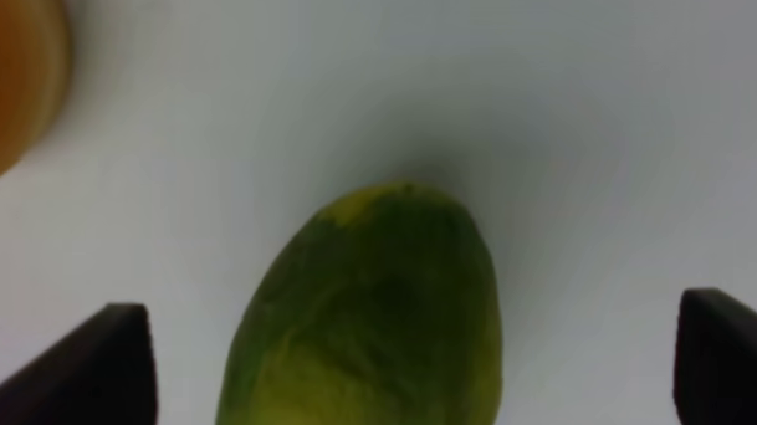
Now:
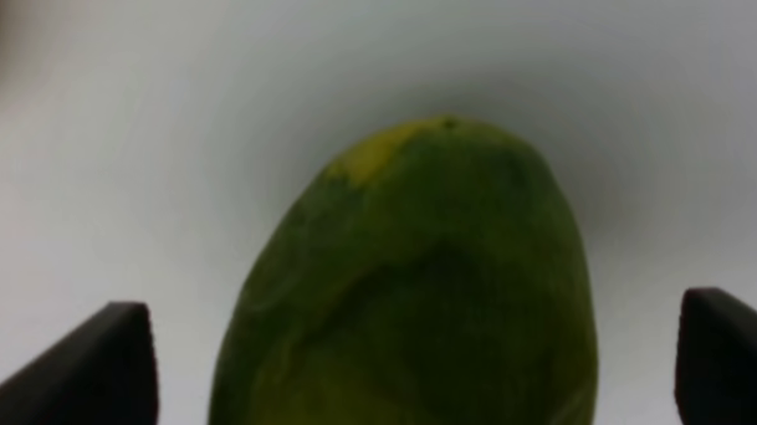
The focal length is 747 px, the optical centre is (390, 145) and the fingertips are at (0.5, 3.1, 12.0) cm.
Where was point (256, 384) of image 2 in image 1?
[262, 363]
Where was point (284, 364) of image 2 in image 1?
[284, 349]
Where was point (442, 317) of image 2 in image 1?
[386, 323]
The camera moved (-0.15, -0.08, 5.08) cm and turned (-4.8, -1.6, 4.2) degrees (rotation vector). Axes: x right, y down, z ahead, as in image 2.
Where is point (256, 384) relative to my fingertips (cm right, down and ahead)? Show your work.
Same point in image 1: (262, 363)
Lens distortion: small
Without the rotation = (262, 363) rotated by (4.8, 1.6, -4.2) degrees = (299, 304)
Shift in y = 304 - 384 = -80 px
Pixels from centre = 304 - 145 = 159 px
Depth = (focal length * move down - pixels from centre * move ahead) / shift = (747 * (-0.08) - 159 * 5.08) / (-80) = (-59.76 - 807.72) / (-80) = -867.48 / (-80) = 10.8 cm
Right of the camera = (x - centre x) * depth / focal length = (256 - 390) * 10.8 / 747 = -1.9 cm
Down from the camera = (y - centre y) * depth / focal length = (384 - 145) * 10.8 / 747 = 3.5 cm
From the fingertips = (right, down, depth) - fingertips = (-1.9, 3.5, 10.8) - (0.5, 3.1, 12.0) = (-2.4, 0.4, -1.2) cm
Would the fingertips close on that exact spot? maybe
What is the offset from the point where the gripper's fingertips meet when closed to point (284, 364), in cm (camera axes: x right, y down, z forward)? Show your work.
Same point in image 1: (284, 349)
Lens distortion: small
Without the rotation = (284, 349) rotated by (4.8, 1.6, -4.2) degrees = (320, 289)
Shift in y = 289 - 364 = -75 px
Pixels from centre = 289 - 145 = 144 px
Depth = (focal length * move down - pixels from centre * move ahead) / shift = (747 * (-0.08) - 144 * 5.08) / (-75) = (-59.76 - 731.52) / (-75) = -791.28 / (-75) = 10.6 cm
Right of the camera = (x - centre x) * depth / focal length = (284 - 390) * 10.6 / 747 = -1.5 cm
Down from the camera = (y - centre y) * depth / focal length = (364 - 145) * 10.6 / 747 = 3.1 cm
From the fingertips = (right, down, depth) - fingertips = (-1.5, 3.1, 10.6) - (0.5, 3.1, 12.0) = (-2.0, 0.0, -1.4) cm
Would the fingertips close on that exact spot? yes
